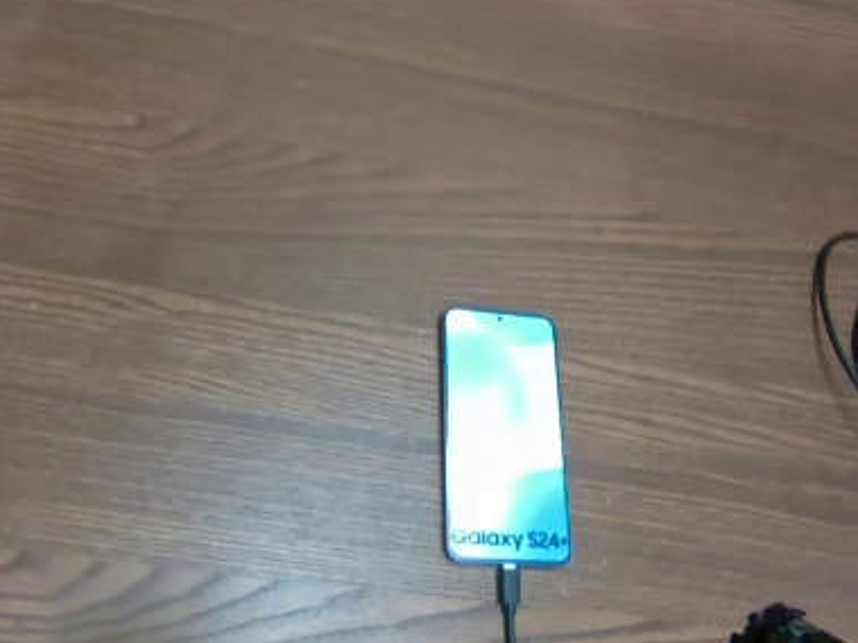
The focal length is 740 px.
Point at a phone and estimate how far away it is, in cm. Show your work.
Location: (508, 524)
Edges: (504, 312), (508, 561)
Size in pixels = sqrt((508 - 504)^2 + (561 - 312)^2) = 249 px
Actual size: about 15.7 cm
Distance = focal length * actual size / size in pixels = 740 * 15.7 / 249 = 46.7 cm
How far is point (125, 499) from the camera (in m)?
0.40
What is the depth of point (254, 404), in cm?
43.2
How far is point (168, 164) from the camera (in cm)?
47.2
